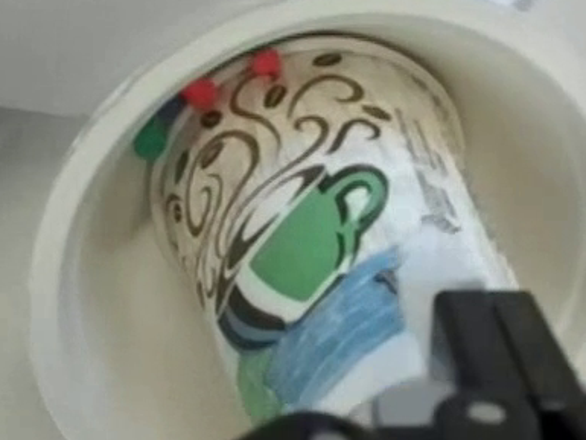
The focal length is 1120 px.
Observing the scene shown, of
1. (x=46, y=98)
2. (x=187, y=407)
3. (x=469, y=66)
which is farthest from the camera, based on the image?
(x=187, y=407)

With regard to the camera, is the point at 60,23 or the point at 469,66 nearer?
the point at 60,23

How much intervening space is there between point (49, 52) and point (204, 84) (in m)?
0.049

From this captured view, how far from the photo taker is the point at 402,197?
0.776 ft

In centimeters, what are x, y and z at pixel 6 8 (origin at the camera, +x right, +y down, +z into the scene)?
(-5.6, -4.1, 22.0)

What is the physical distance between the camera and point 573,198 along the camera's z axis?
28.5 cm

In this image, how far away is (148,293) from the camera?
30.3cm

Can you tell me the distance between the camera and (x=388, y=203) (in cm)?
23.4

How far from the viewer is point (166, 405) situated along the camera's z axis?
295mm

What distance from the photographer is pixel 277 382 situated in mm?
215

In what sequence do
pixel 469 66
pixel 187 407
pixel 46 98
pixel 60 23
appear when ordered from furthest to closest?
pixel 187 407
pixel 469 66
pixel 46 98
pixel 60 23

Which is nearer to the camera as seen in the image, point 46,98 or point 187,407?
point 46,98

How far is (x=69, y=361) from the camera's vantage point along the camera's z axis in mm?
262

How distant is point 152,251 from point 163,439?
5.1 cm

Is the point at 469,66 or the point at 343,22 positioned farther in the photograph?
the point at 469,66

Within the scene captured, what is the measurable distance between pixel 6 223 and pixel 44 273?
0.203ft

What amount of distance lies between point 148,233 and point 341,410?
117mm

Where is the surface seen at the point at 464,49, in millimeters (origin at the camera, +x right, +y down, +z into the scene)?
(40, -40, 265)

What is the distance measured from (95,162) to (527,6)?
133 millimetres

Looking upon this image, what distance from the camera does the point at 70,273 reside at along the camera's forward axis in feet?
0.850

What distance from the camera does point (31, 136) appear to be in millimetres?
295

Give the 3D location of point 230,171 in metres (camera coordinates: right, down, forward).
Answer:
(-0.014, -0.011, 0.255)

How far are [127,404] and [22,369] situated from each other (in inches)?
2.22
